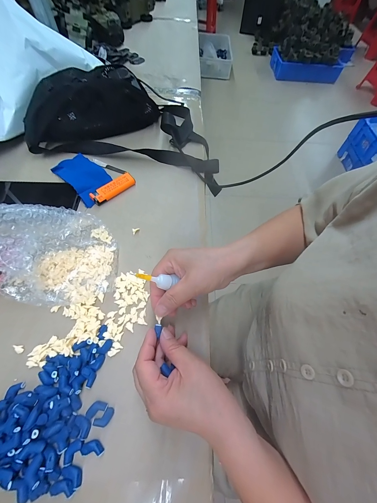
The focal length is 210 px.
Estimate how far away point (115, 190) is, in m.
0.371
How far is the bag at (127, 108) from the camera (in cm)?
42.6
